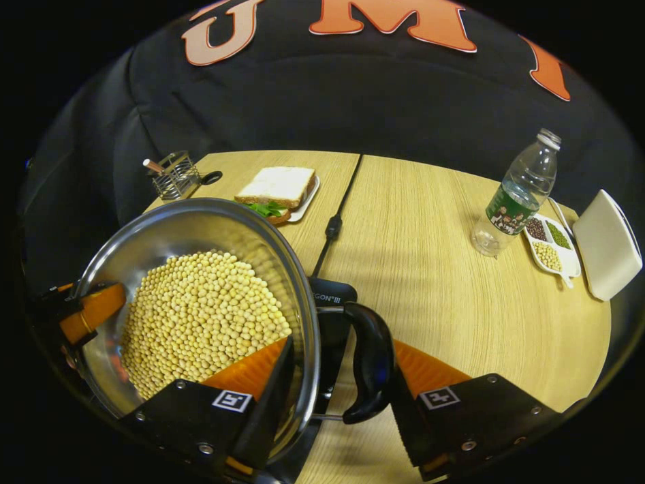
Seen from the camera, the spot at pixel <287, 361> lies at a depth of 0.109 meters.
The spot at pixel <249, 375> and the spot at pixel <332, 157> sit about 0.430 meters from each other.
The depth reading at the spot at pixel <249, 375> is 0.091 meters.
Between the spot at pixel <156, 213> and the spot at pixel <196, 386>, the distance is 0.196 meters.
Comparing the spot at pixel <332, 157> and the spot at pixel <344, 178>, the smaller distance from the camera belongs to the spot at pixel <344, 178>.
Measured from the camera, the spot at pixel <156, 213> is 0.180 meters away.
